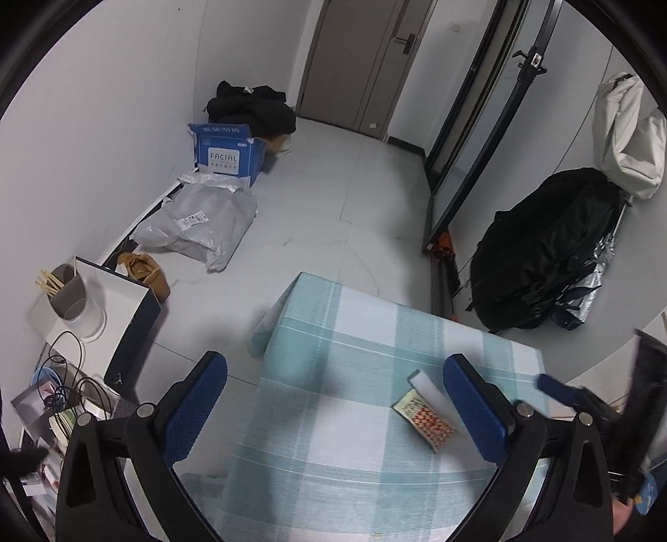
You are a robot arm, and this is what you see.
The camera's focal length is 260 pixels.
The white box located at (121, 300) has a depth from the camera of fifty centimetres.
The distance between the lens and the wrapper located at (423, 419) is twenty-three centimetres.
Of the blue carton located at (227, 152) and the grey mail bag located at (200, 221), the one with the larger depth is the blue carton.
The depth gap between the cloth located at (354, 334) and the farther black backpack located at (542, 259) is nine centimetres.
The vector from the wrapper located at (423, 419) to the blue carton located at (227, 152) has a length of one hundred fifteen centimetres.
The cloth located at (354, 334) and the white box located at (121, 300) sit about sixty-one centimetres from each other.
